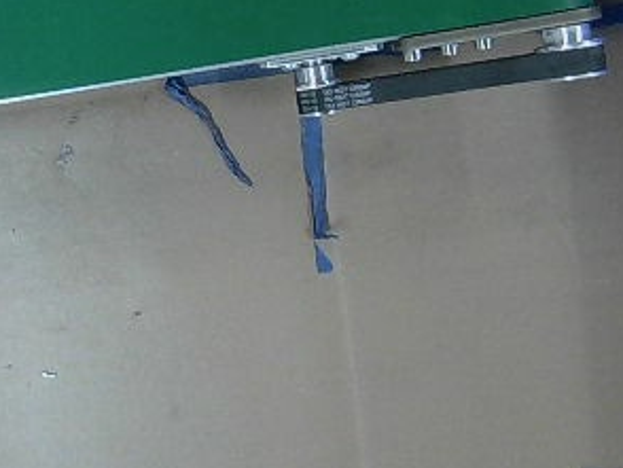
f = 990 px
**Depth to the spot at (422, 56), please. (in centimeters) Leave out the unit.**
41.1

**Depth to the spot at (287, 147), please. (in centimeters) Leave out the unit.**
46.7

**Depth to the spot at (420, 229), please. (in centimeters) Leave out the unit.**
47.9

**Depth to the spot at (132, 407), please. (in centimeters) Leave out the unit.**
48.2

